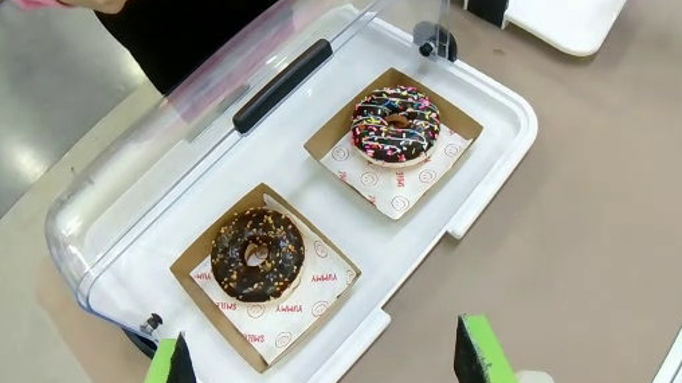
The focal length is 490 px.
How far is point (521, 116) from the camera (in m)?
0.49
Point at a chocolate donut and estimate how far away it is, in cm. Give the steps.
Location: (263, 229)
Endpoints: (211, 254), (304, 254)
Size in pixels = 304 - 211 = 93 px
Physical size ≈ 9.1 cm
Distance = focal length × physical size / size in pixels = 490 × 9.1 / 93 = 47.9 cm
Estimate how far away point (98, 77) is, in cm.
195.0
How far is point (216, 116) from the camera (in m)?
0.34
